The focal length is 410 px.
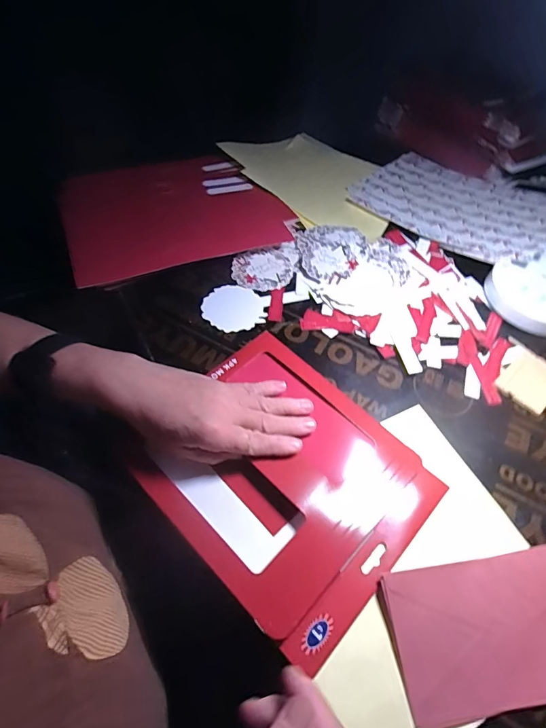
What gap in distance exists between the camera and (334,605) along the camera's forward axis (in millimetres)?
300

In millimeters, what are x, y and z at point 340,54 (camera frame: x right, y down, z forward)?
(98, -448, 587)

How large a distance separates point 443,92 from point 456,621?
79.6 centimetres

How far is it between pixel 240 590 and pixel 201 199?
0.47 meters

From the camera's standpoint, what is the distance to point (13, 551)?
0.759 ft

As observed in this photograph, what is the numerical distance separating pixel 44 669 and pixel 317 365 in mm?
318

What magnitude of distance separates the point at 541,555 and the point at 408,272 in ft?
1.10

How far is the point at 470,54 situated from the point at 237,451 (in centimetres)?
74.2

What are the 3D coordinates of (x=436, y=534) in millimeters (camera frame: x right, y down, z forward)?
(136, 142, 337)

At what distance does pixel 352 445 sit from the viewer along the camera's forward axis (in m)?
0.37

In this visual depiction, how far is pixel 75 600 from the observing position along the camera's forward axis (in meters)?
0.25

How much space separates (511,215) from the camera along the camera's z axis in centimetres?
58.2

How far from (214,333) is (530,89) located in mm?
717

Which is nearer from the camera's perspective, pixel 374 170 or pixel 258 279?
pixel 258 279

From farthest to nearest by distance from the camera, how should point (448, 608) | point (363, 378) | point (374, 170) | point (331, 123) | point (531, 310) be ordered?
1. point (331, 123)
2. point (374, 170)
3. point (531, 310)
4. point (363, 378)
5. point (448, 608)

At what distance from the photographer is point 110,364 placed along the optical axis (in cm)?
33.4

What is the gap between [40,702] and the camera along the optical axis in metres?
0.20

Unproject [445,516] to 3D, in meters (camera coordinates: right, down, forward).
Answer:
(0.147, 0.130, 0.347)

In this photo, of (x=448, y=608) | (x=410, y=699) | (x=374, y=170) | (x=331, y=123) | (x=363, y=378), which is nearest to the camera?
(x=410, y=699)

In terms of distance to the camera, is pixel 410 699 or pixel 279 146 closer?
pixel 410 699

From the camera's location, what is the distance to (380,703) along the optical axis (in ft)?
0.90

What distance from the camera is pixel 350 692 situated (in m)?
0.28

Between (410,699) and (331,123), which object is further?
(331,123)
